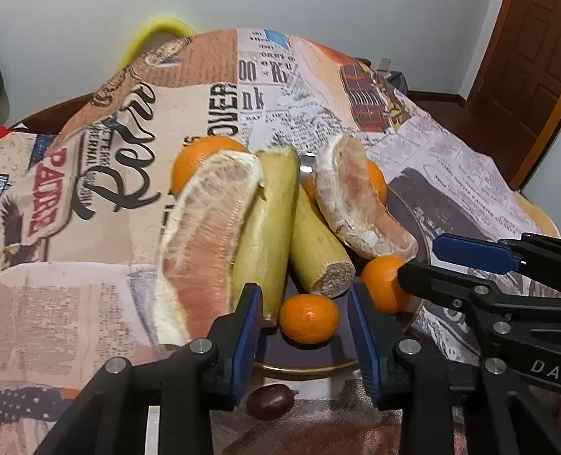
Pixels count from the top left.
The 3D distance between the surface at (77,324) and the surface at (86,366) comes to 3 cm.
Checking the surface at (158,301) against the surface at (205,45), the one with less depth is the surface at (158,301).
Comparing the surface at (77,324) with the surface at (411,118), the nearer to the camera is the surface at (77,324).
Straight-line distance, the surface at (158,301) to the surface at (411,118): 41 cm.
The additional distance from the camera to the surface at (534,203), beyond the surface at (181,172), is 79 cm.
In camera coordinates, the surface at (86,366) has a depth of 13 cm.
